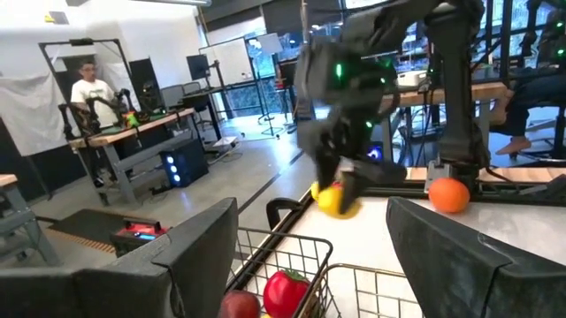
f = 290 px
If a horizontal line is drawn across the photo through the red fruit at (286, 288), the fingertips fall above it.
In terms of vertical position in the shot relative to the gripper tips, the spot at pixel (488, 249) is further down.
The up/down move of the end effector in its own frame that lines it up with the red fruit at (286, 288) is 23.7 cm down.
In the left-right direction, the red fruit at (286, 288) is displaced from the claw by 1.1 cm to the left.
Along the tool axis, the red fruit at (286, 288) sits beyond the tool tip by 20.7 cm.
